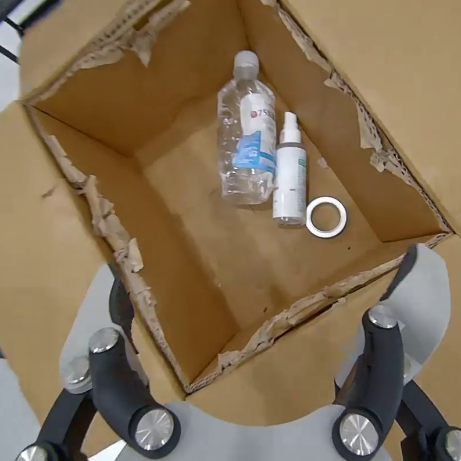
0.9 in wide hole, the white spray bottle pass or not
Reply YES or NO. NO
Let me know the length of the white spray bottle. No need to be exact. 6 in
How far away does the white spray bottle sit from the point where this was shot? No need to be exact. 13 in
